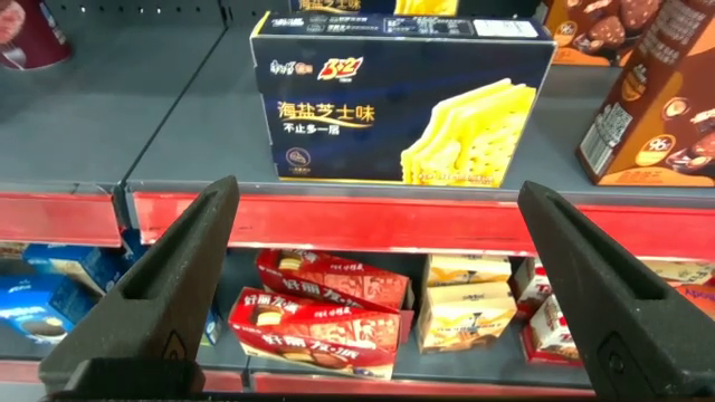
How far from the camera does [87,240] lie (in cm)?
26.8

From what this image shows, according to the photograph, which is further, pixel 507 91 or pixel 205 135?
pixel 205 135

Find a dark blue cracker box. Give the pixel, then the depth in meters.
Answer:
(398,101), 0.205 meters

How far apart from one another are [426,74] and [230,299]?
549 mm

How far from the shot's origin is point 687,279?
1.544 ft

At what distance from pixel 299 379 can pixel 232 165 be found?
1.330 feet

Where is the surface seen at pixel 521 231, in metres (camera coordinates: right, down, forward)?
(0.114, 0.022, 0.251)

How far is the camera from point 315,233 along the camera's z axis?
257 mm

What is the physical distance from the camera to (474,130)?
21.5 cm

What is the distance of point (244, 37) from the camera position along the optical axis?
1.361 ft

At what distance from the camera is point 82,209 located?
25.7cm

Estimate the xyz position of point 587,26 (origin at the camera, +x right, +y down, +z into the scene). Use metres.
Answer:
(0.214, -0.161, 0.334)

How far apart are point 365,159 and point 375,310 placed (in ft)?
1.064

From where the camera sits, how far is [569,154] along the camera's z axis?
27.1cm

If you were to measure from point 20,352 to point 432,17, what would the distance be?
2.465ft

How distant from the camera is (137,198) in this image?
0.254 metres

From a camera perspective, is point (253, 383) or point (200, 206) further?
point (253, 383)

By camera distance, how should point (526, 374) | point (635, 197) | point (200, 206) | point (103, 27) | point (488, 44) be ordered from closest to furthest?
point (200, 206) → point (488, 44) → point (635, 197) → point (103, 27) → point (526, 374)
